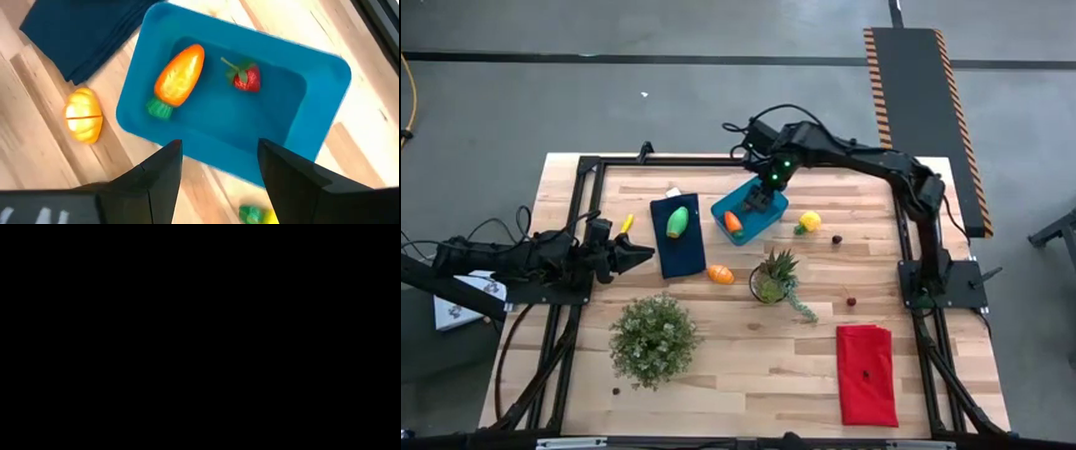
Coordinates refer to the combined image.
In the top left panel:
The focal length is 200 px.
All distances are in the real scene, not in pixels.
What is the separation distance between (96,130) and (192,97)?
0.435 ft

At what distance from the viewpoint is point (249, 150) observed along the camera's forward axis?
245 mm

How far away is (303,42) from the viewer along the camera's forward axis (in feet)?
0.736

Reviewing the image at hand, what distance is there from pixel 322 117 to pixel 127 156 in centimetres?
23.5

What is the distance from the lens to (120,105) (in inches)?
7.70

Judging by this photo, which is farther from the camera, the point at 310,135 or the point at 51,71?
the point at 51,71

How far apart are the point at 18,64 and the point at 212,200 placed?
0.334 metres

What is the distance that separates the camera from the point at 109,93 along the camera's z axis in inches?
10.58

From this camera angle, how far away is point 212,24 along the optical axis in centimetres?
18.8

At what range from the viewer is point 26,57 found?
0.935 ft

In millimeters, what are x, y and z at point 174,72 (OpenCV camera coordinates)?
(-29, -41, 207)

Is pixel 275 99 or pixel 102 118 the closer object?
pixel 275 99

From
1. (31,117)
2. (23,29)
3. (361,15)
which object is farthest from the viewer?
(31,117)

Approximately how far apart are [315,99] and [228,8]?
0.462 ft

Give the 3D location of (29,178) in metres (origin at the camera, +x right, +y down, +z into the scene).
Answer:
(-0.260, 0.099, 0.300)

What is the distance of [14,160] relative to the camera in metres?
0.302

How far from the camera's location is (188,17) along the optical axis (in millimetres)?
192
